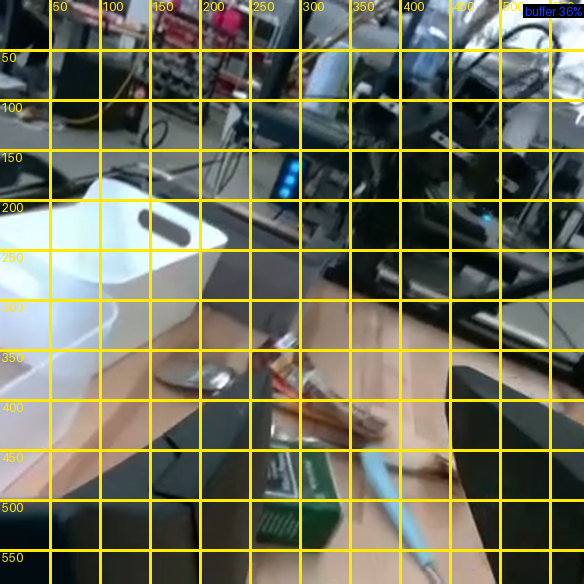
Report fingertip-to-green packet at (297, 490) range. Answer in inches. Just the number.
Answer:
8.2
